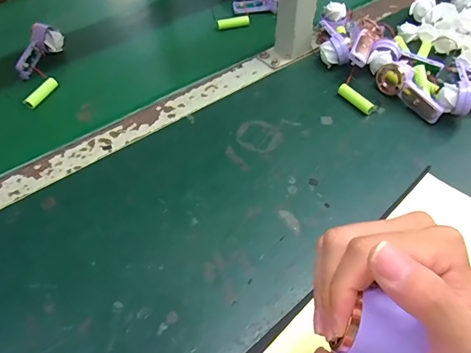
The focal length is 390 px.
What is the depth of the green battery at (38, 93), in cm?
52.2
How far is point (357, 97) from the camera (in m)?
0.484
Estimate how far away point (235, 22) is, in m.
0.607
